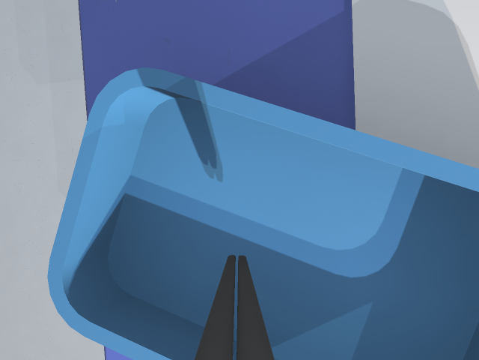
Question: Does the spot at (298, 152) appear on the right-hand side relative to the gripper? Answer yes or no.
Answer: Yes

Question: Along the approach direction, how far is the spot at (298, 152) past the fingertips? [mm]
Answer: Around 18 mm

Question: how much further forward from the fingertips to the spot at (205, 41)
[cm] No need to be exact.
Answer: Around 4 cm

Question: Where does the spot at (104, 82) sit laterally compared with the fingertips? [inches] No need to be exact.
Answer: Left 2 in

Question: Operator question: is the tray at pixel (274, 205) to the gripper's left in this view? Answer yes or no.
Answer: No

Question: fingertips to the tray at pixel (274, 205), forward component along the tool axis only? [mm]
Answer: Around 17 mm

